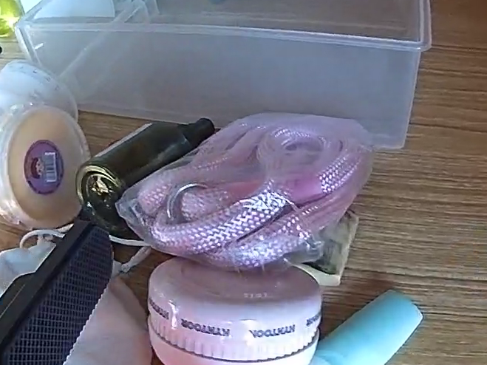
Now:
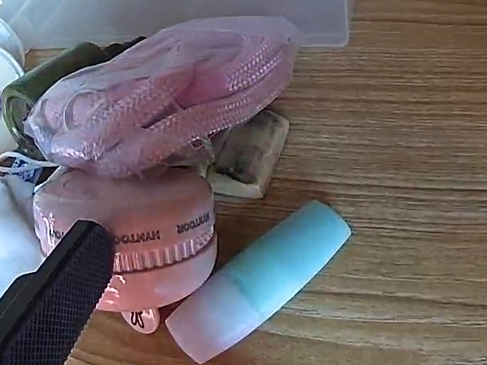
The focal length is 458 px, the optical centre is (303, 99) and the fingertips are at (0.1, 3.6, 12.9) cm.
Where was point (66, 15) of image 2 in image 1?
[116, 81]
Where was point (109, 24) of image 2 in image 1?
[165, 98]
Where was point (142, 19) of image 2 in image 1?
[203, 100]
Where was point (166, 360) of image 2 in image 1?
out of view
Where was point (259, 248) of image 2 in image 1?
[346, 331]
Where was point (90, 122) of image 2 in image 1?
[206, 217]
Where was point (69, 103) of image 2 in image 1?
[177, 194]
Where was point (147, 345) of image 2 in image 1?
out of view
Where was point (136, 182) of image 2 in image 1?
[254, 276]
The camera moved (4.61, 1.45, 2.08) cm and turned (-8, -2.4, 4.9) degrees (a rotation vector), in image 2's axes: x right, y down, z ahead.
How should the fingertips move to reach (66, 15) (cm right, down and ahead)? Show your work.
Same point in image 1: (116, 81)
Lens distortion: too large to triangulate
Estimated depth ≈ 25.4 cm
Right of the camera ≈ -14.8 cm
Down from the camera ≈ -5.2 cm
Offset = (right, down, depth) - fingertips = (-14.8, -5.2, 25.4) - (0.1, 3.6, 12.9) = (-14.9, -8.8, 12.5) cm
Between the fingers? no
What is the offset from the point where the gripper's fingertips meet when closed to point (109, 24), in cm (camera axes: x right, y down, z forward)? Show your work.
Same point in image 1: (165, 98)
Lens distortion: too large to triangulate
Estimated depth ≈ 25.4 cm
Right of the camera ≈ -11.6 cm
Down from the camera ≈ -4.4 cm
Offset = (right, down, depth) - fingertips = (-11.6, -4.4, 25.4) - (0.1, 3.6, 12.9) = (-11.7, -8.0, 12.5) cm
Between the fingers? no
